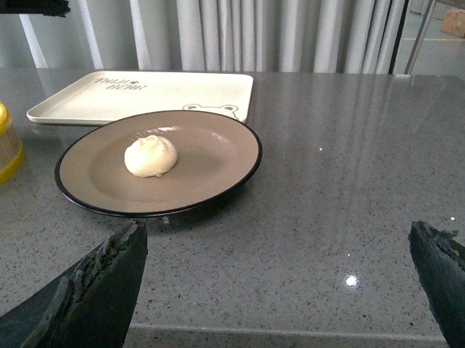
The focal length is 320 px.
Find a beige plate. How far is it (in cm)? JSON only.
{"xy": [219, 149], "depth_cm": 40.9}
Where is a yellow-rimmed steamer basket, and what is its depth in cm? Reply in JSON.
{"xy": [4, 155], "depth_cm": 39.5}
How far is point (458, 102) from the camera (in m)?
0.636
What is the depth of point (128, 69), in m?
0.833
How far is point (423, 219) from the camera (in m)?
0.337
